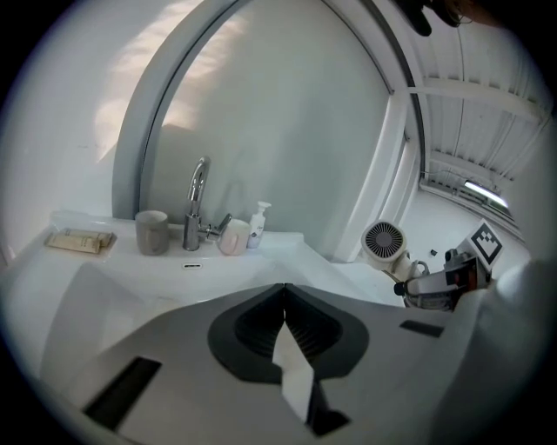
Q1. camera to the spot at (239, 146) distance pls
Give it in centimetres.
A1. Close to 47.7 centimetres.

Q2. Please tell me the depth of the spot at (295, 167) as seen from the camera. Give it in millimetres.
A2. Roughly 656 millimetres from the viewpoint.

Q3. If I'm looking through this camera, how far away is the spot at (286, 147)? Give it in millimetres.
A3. Roughly 584 millimetres from the viewpoint.

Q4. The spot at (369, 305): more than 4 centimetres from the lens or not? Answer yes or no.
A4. Yes.

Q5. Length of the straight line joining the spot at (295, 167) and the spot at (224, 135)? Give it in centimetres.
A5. About 37.5 centimetres.

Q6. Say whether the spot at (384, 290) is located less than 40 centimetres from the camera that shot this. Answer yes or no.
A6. No.

